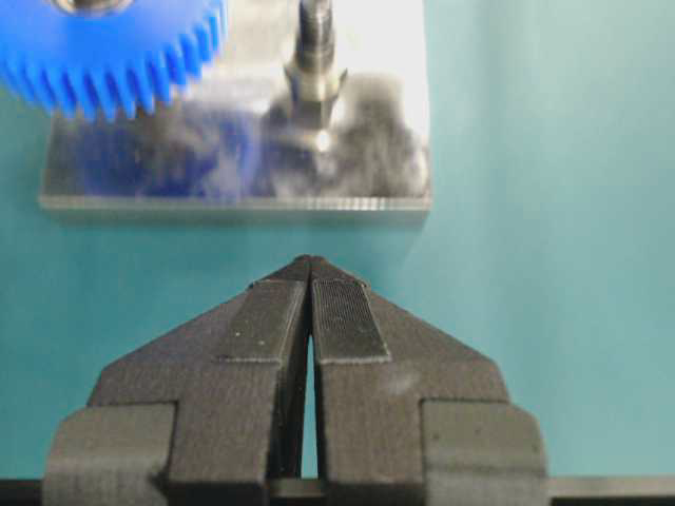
I'd like the distance from the camera to the surface at (645, 200). Tell me briefly.
Looks like 28.2 centimetres.

I'd like the distance from the camera to the surface at (109, 425). Tell me briefly.
Looks like 7.6 centimetres.

I'd like the distance from the camera to the surface at (557, 403). Tell me briefly.
Looks like 25.4 centimetres.

I'd like the distance from the camera to the surface at (373, 403). Tell me briefly.
Looks like 7.9 centimetres.

I'd like the distance from the camera to the surface at (342, 287). Tell me briefly.
Looks like 12.8 centimetres.

I'd like the distance from the camera to the surface at (101, 47). Tell me briefly.
Looks like 19.4 centimetres.

Find the distance between the surface at (557, 403) and the surface at (645, 200). Tell me briefly.
They're about 9.6 centimetres apart.

What's the range from the camera to the surface at (39, 54)? Tell me briefly.
Approximately 19.3 centimetres.

